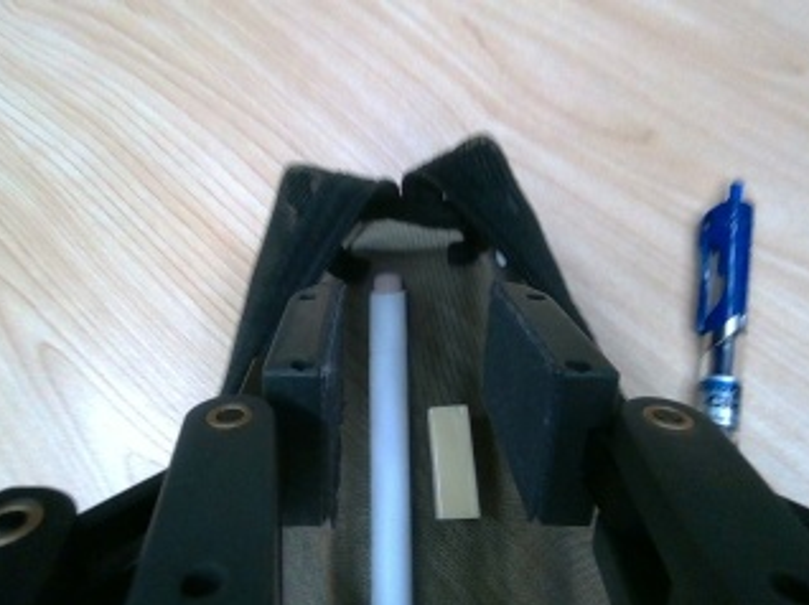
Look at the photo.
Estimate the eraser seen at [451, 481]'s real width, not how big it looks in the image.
1.2 cm.
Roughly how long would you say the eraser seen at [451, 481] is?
3.1 cm.
